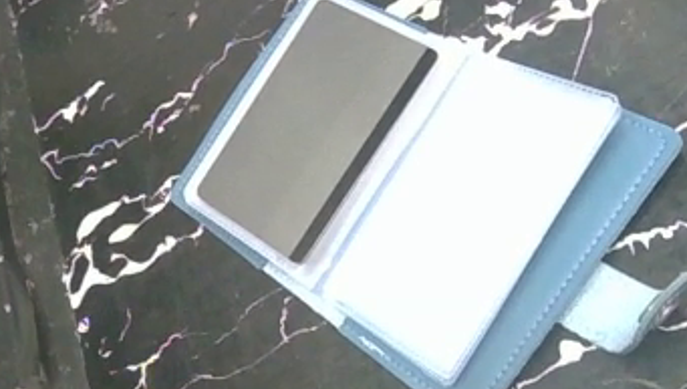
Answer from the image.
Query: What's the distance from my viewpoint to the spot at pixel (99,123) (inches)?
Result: 16 inches
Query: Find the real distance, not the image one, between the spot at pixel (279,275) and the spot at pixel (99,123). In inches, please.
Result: 5 inches
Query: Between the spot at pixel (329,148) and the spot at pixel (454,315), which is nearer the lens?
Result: the spot at pixel (454,315)
